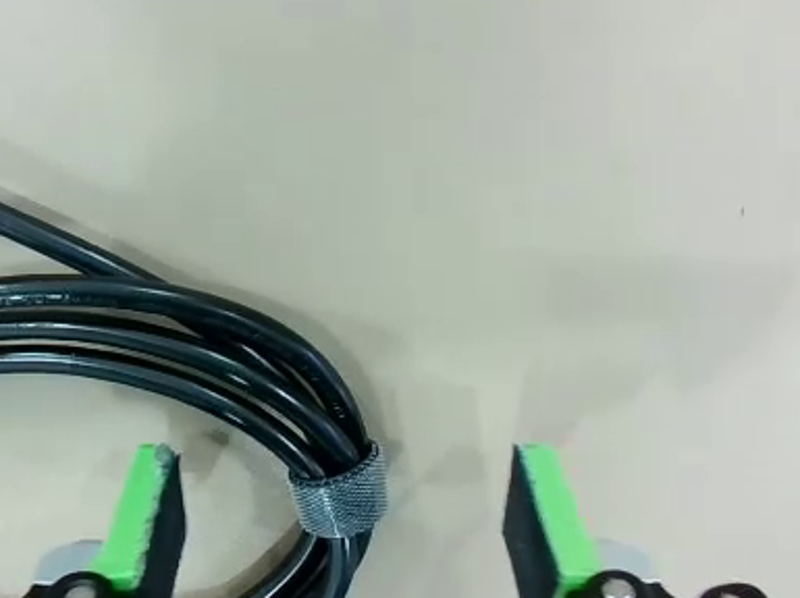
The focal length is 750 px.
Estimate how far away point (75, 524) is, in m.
0.162
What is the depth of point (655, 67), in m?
0.141
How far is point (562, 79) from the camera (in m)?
0.142
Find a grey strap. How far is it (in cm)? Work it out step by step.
Pixel: (337, 497)
Endpoints: (298, 514), (384, 483)
Apparent size = sqrt((384 - 298)^2 + (514 - 483)^2) = 91 px
True size ≈ 1.8 cm
Distance from the camera = focal length * true size / apparent size = 750 * 1.8 / 91 = 14.8 cm
